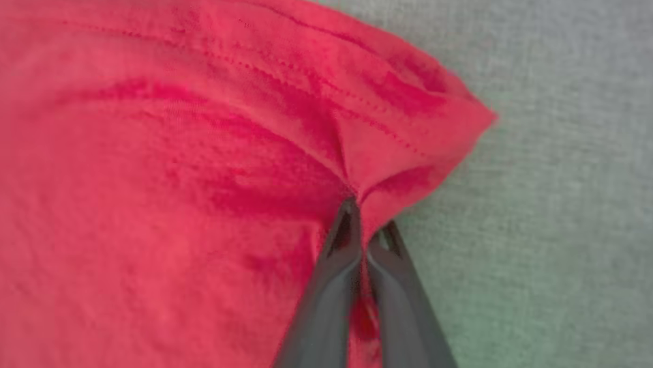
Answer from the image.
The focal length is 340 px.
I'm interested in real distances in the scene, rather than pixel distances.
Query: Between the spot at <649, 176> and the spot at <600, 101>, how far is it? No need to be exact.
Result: 1 in
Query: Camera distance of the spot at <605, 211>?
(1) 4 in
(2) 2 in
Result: 1
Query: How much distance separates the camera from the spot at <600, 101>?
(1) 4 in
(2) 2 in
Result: 1
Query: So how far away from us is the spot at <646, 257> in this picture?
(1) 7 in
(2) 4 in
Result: 2
